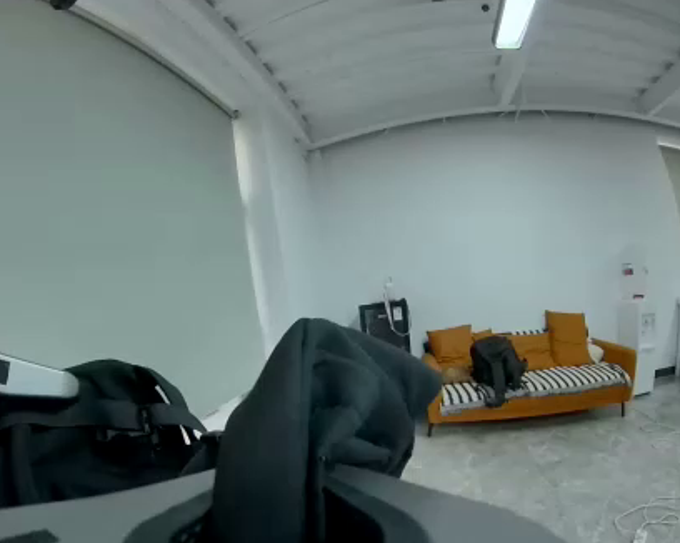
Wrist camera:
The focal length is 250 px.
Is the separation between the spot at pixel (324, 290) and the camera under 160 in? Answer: Yes
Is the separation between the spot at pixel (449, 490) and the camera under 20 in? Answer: No
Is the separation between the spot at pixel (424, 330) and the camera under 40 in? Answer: No
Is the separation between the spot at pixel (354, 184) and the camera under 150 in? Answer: Yes
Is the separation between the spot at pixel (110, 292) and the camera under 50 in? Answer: Yes
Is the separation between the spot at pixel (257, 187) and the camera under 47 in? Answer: No
